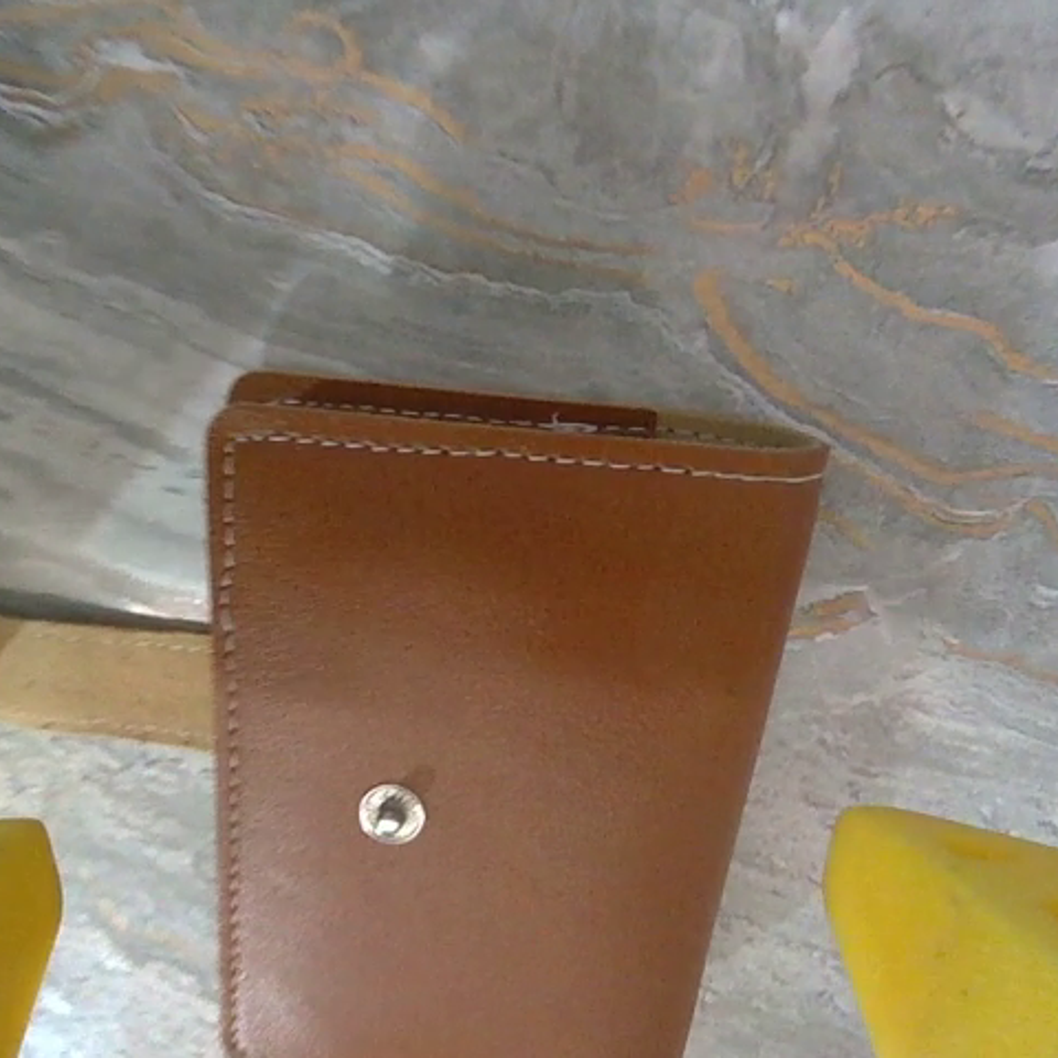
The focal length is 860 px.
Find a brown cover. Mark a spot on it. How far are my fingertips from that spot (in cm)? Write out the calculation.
Where the fingertips would meet: pixel (442, 856), depth ≈ 9.3 cm
Brown cover: pixel (510, 607), depth ≈ 10.3 cm
Forward = object depth - fingertip depth = 10.3 - 9.3 = 1.0 cm
Right of the fingertips ≈ 0.8 cm
Down from the fingertips ≈ -2.6 cm
Distance = √(forward² + right² + down²) = √(1.0² + 0.8² + (-2.6)²) = 2.9 cm
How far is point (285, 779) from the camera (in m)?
0.115
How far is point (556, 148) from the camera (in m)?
0.106
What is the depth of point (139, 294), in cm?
11.8
